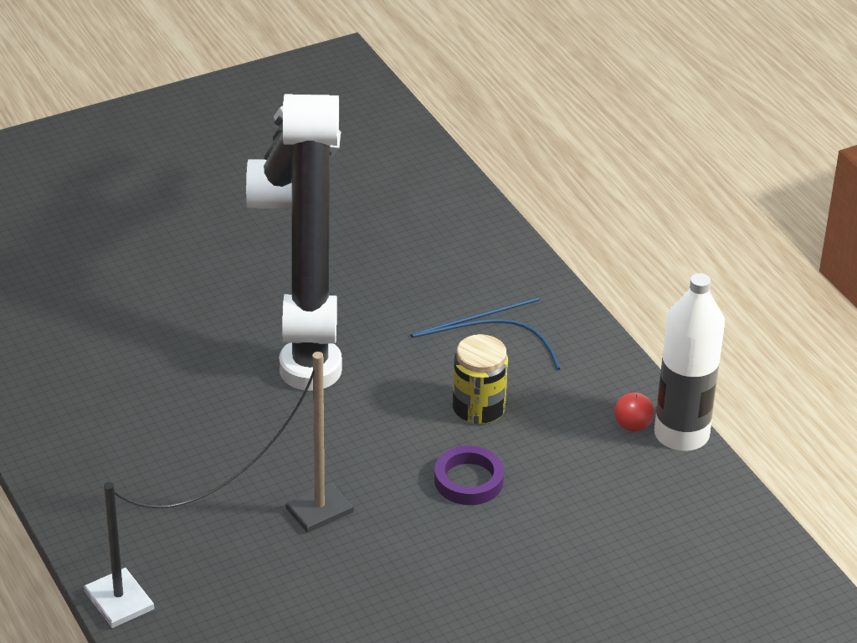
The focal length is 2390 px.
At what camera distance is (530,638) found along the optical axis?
3445 millimetres

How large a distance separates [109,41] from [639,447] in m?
2.580

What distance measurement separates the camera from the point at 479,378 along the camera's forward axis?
3.718m

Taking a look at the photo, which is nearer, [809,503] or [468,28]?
[809,503]

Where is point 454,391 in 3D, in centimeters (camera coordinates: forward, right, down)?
(377.9, 4.0, 11.0)

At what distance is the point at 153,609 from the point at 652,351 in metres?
1.846

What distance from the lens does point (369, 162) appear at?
14.151ft

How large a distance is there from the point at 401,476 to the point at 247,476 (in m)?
0.237

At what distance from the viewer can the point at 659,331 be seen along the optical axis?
5105mm

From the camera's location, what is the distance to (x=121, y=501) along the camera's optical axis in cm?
363.9

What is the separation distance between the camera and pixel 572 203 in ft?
17.853

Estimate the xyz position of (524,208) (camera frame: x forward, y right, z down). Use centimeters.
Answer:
(542.3, 21.7, -25.5)

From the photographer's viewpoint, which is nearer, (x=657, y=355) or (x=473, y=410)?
(x=473, y=410)

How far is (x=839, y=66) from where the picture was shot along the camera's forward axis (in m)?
5.889

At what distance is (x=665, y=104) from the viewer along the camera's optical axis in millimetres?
5750

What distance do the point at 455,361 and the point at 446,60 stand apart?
7.353 ft

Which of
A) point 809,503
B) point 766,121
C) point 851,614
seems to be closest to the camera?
point 851,614
